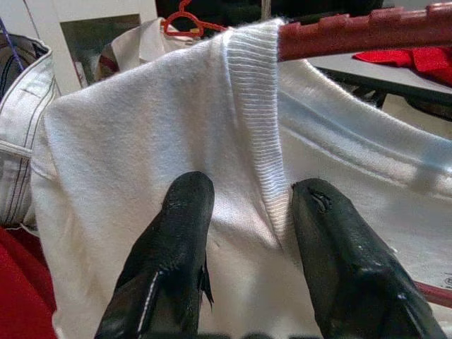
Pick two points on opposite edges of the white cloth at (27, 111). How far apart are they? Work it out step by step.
Actual size ≈ 25.7 cm
Opposite edges: (27, 38), (27, 226)
Apparent size = 226 - 38 = 188 px
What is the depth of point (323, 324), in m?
0.07
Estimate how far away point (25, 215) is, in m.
0.37
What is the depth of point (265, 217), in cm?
9.9
